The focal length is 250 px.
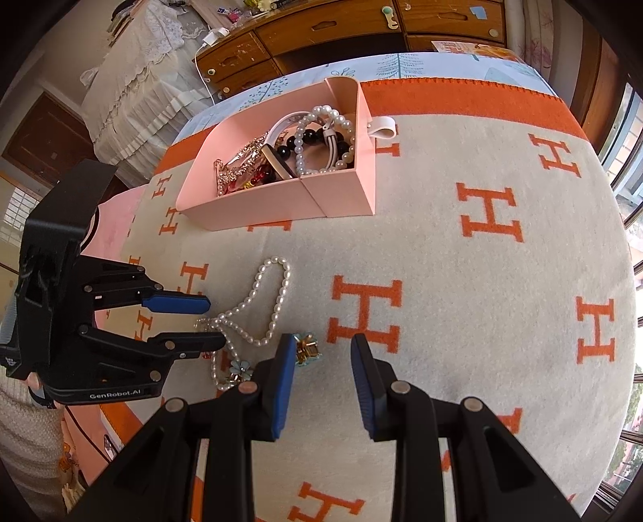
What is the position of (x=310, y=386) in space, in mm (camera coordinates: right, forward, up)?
(-8, 149, -71)

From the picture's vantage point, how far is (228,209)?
18.3 cm

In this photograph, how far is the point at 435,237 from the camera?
147 mm

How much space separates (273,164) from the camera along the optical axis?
172mm

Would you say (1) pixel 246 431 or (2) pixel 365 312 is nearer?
(1) pixel 246 431

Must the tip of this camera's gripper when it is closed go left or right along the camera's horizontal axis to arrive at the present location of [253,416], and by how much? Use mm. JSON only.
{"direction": "left", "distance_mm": 23}

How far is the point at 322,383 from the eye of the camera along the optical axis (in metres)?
0.147

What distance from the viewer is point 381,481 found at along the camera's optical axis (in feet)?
0.364

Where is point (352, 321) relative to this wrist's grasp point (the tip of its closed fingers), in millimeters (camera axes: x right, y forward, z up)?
(18, 23, 8)

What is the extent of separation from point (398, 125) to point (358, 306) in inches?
6.59

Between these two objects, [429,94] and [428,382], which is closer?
[428,382]

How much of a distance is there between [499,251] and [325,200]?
0.121 metres

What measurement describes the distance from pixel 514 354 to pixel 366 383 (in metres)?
0.100

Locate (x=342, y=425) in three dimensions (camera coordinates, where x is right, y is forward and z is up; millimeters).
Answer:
(12, 133, -93)

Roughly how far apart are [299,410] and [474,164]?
0.221 meters

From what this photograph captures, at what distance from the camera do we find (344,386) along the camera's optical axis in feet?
0.462

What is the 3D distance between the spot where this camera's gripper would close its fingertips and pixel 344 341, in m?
0.025

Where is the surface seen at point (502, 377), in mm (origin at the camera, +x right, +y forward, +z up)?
(105, 106, -59)

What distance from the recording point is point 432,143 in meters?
0.168

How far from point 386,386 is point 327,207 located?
126 millimetres

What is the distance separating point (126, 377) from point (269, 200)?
0.149 m

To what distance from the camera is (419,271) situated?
0.145m

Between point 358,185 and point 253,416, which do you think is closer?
point 253,416

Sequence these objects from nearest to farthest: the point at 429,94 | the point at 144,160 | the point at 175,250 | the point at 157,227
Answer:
the point at 429,94
the point at 175,250
the point at 157,227
the point at 144,160

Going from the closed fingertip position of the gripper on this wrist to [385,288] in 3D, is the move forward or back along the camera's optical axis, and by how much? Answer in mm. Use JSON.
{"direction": "forward", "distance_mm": 21}

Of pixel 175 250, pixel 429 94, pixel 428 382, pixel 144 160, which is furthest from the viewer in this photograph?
pixel 144 160

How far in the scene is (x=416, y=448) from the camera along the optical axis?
0.049 meters
